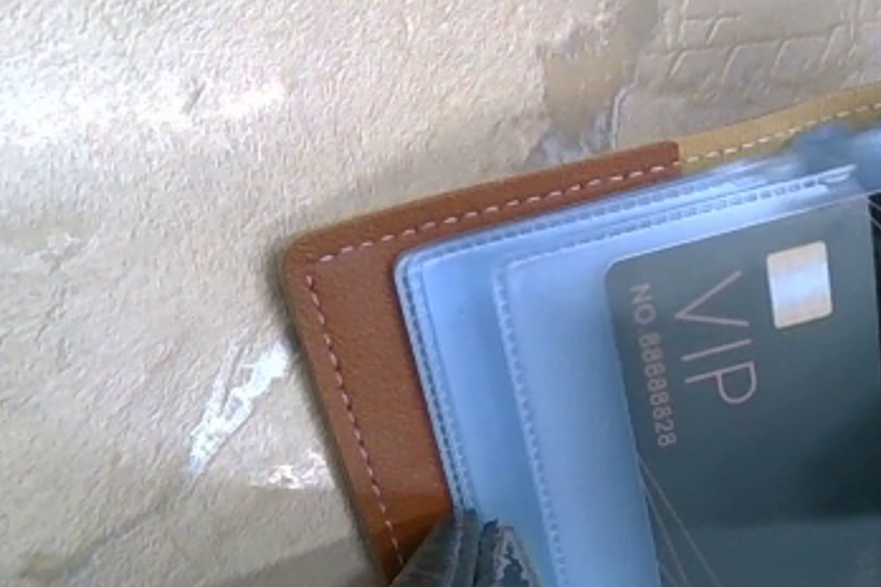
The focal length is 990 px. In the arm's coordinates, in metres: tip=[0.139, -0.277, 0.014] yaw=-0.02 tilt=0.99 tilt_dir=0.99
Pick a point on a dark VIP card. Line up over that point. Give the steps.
Dark VIP card: at (803, 350)
Going straight down, the gripper lands at: (453, 539)
Offset right in the image ≈ 0.035 m
Offset up in the image ≈ 0.030 m
Image right, in the arm's axes = (cos(yaw), sin(yaw)) = (cos(-0.02), sin(-0.02)) = (1.000, -0.020)
Image up, in the arm's axes = (-sin(yaw), cos(yaw)) = (0.020, 1.000)
Move = offset right × image right + offset up × image up = 0.035 × (1.000, -0.020) + 0.030 × (0.020, 1.000) = (0.036, 0.029) m
Goal = tip + move = (0.139, -0.277) + (0.036, 0.029) = (0.175, -0.248) m
Distance to move = √(0.036² + 0.029²) = 0.046 m
Lined up to begin with (within 0.02 m)? 0.046 ≥ 0.02, so no
